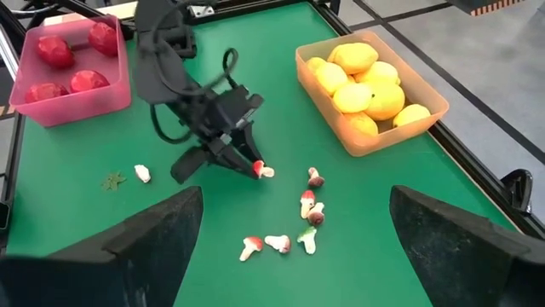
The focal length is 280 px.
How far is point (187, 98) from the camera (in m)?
0.374
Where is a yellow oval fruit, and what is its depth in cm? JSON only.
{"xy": [352, 95], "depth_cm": 45.7}
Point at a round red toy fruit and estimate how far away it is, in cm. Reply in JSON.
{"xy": [88, 80], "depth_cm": 52.7}
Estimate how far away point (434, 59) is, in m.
2.067
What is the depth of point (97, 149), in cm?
50.8
